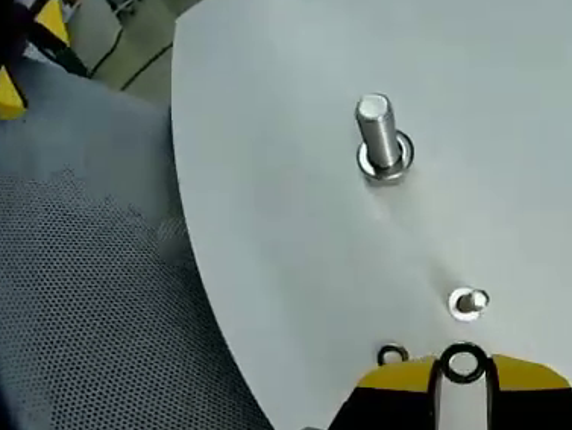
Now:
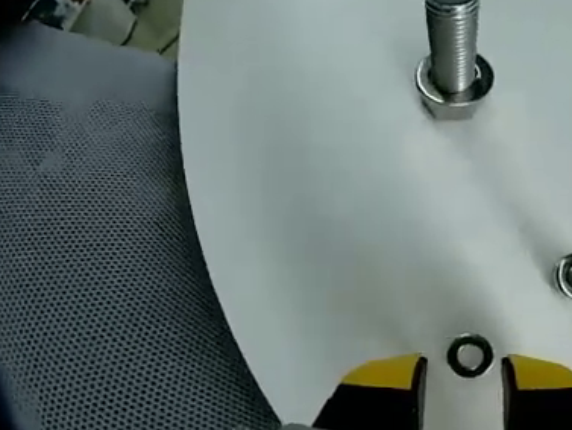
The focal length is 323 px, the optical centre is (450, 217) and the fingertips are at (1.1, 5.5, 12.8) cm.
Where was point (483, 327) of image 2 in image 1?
[410, 341]
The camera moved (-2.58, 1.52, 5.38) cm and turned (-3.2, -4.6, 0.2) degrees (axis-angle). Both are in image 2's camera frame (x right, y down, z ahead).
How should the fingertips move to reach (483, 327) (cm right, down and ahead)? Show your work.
In image 1: (410, 341)
Lens distortion: too large to triangulate
Depth ≈ 13.2 cm
Right of the camera ≈ 1.4 cm
Down from the camera ≈ 4.7 cm
Offset = (right, down, depth) − fingertips = (1.4, 4.7, 13.2) − (1.1, 5.5, 12.8) = (0.3, -0.8, 0.4) cm
Would closing now pinch that exact spot? yes
